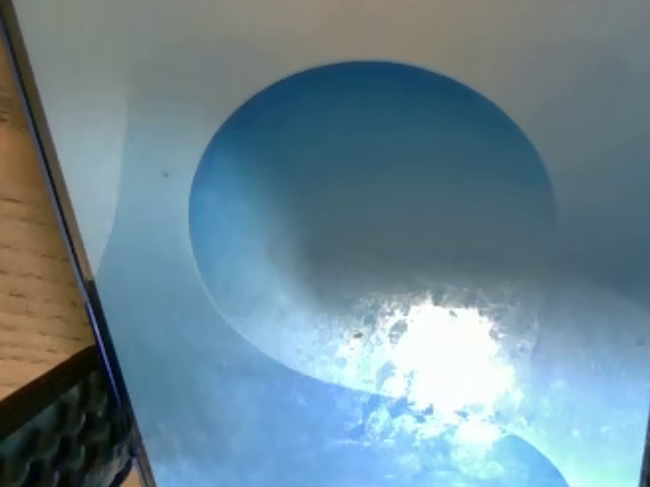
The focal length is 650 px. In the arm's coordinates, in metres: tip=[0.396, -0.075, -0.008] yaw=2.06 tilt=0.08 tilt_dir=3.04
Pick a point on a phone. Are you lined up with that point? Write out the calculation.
Phone: at (362, 8)
Where the gripper would land: (390, 390)
Gap right in the picture ≈ -0.004 m
Gap up in the picture ≈ 0.056 m
Picture right, in the arm's axes = (cos(yaw), sin(yaw)) = (cos(2.06), sin(2.06)) = (-0.470, 0.883)
Picture up, in the arm's axes = (-sin(yaw), cos(yaw)) = (-0.883, -0.470)
Move = gap right · picture right + gap up · picture up = -0.004 · (-0.470, 0.883) + 0.056 · (-0.883, -0.470) = (-0.048, -0.030) m
Goal = tip + move = (0.396, -0.075) + (-0.048, -0.030) = (0.348, -0.105) m
Length of the move = √((-0.048)² + (-0.030)²) = 0.057 m
Lined up (within 0.02 m)? 0.057 ≥ 0.02, so no
